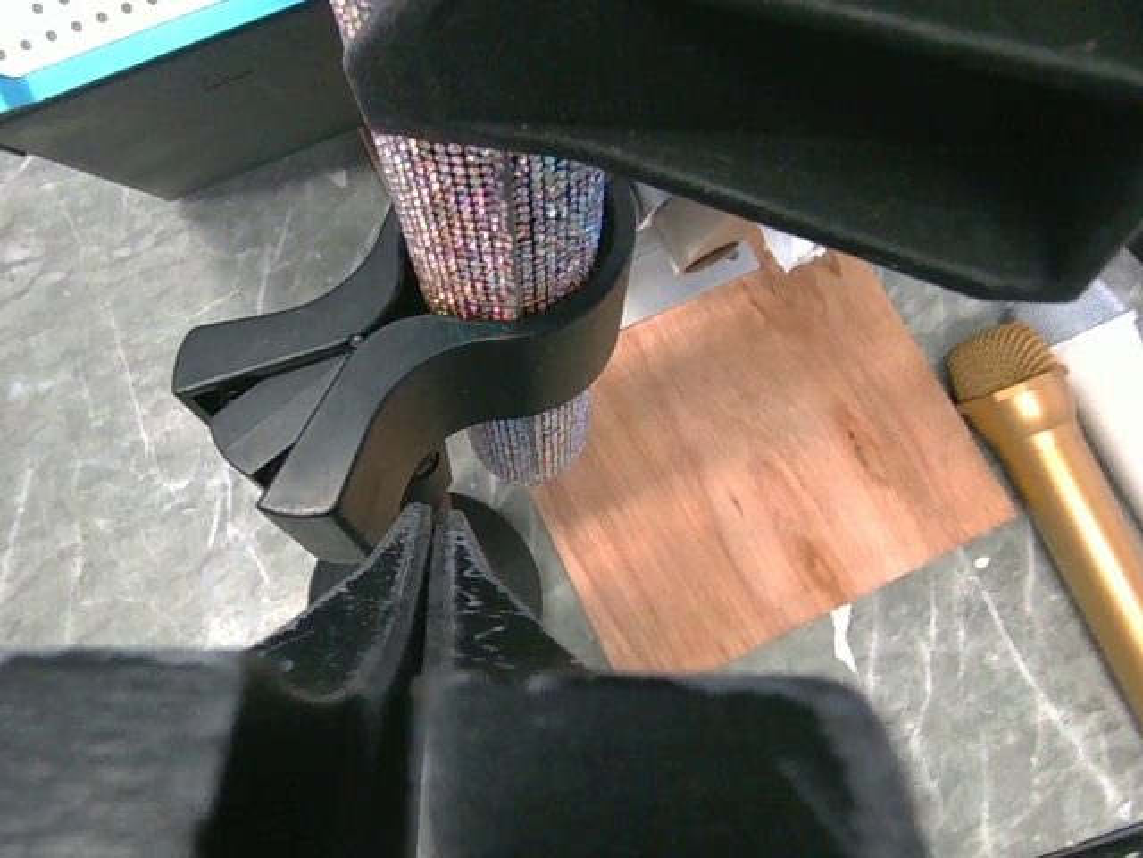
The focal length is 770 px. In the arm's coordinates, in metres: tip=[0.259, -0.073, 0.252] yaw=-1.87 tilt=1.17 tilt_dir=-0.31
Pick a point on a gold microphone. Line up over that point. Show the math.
Gold microphone: pixel (1004, 367)
Spot straight below the gripper: (439, 603)
Gap right in the picture ≈ 0.274 m
Gap up in the picture ≈ 0.114 m
Picture right, in the arm's axes = (cos(yaw), sin(yaw)) = (cos(-1.87), sin(-1.87)) = (-0.295, -0.956)
Picture up, in the arm's axes = (-sin(yaw), cos(yaw)) = (0.956, -0.295)
Move = gap right * picture right + gap up * picture up = 0.274 * (-0.295, -0.956) + 0.114 * (0.956, -0.295) = (0.028, -0.296) m
Target = tip + move = (0.259, -0.073) + (0.028, -0.296) = (0.287, -0.369) m
Length of the move = sqrt(0.028^2 + (-0.296)^2) = 0.297 m
Already lined up (within 0.02 m)? 0.297 >= 0.02, so no
